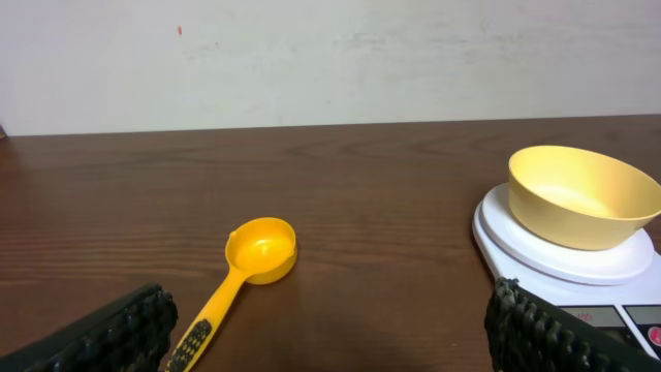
> left or right to line up w/ the scale at (600,283)?
Right.
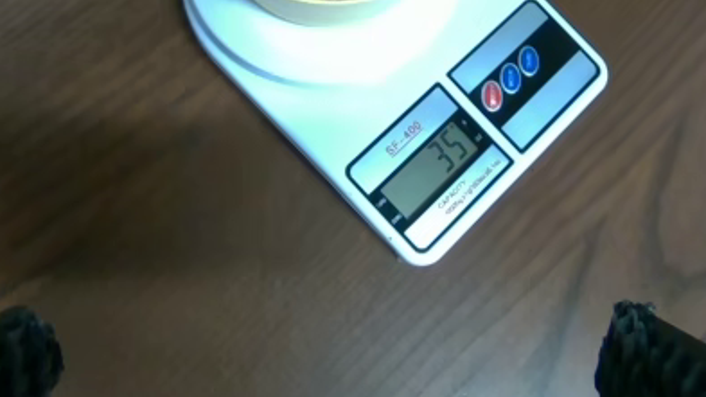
> left or right to line up w/ the display at (442,157)?
Right.
